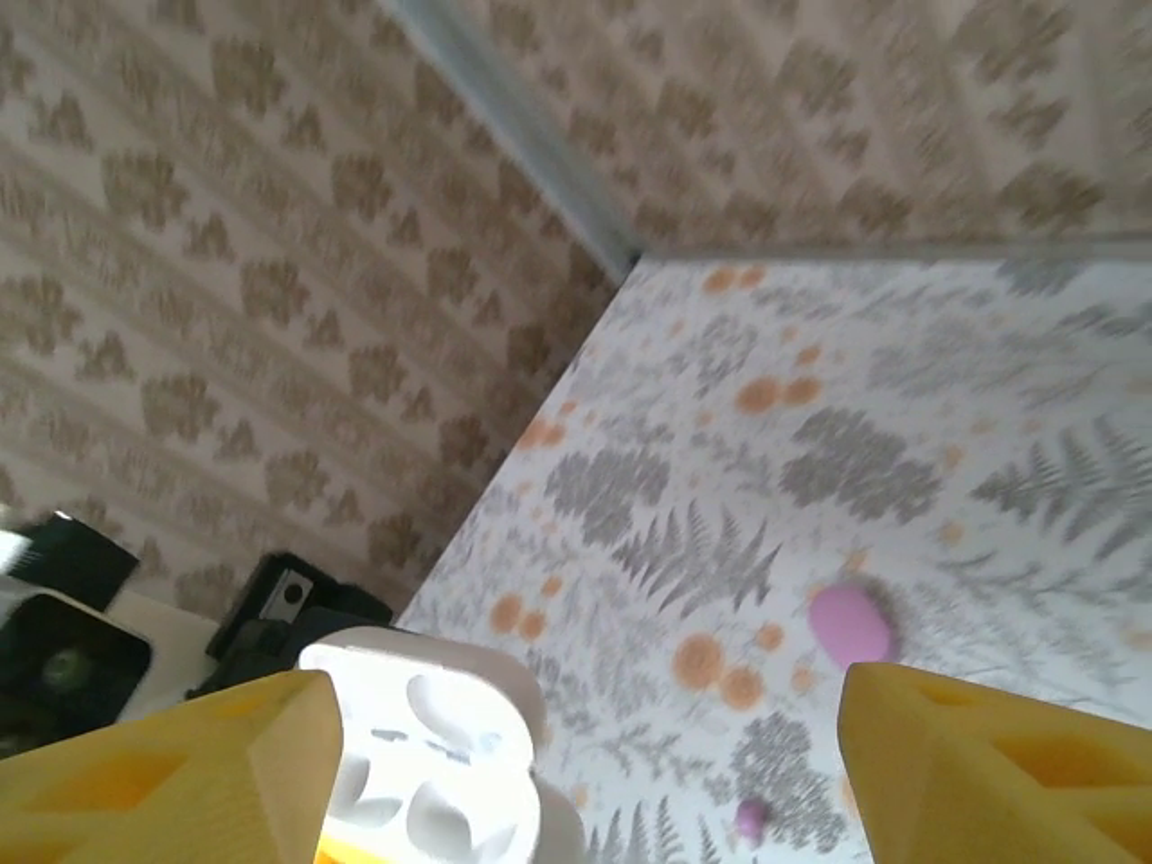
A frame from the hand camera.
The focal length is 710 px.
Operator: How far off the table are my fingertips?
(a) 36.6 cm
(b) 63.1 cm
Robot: (a)
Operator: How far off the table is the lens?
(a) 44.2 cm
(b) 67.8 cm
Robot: (a)
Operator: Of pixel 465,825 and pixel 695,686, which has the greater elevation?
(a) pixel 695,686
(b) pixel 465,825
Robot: (b)
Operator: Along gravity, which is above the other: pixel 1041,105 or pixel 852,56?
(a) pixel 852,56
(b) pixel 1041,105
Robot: (a)
